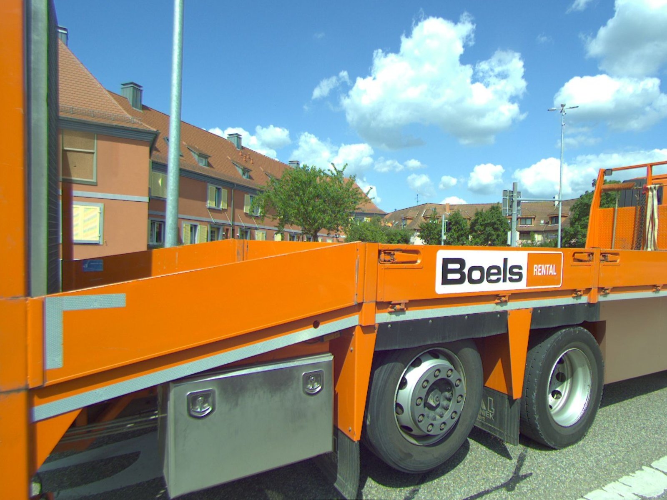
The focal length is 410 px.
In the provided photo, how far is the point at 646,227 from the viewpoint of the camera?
6735 millimetres

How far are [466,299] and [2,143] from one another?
2327mm

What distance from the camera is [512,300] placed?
2.82 meters

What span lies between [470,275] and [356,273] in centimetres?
84

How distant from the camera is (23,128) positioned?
274 cm

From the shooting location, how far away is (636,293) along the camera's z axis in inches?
147

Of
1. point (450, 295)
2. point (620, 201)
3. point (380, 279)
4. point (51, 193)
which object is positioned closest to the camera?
point (380, 279)

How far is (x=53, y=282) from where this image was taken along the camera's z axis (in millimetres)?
3527

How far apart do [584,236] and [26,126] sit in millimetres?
8169

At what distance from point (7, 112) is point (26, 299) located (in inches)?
69.3

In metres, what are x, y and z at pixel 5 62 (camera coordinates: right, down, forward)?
(-1.08, -0.60, 1.41)

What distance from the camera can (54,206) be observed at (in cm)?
358

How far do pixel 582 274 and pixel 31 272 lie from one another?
13.1 ft

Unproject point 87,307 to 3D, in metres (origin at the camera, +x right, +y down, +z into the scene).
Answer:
(-1.73, 0.39, 2.96)

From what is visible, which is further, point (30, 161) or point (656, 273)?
point (656, 273)

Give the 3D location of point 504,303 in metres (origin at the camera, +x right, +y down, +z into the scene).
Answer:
(1.19, 0.36, 2.79)

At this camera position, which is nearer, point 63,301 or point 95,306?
point 95,306

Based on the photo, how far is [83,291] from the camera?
12.1 ft

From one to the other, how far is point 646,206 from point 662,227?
0.41 m

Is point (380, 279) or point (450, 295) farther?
point (450, 295)

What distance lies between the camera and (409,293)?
7.56 ft

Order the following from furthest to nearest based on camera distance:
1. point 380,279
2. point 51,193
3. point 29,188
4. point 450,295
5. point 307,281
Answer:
point 51,193 > point 29,188 > point 450,295 > point 380,279 > point 307,281

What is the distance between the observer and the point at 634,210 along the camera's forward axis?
22.9 feet
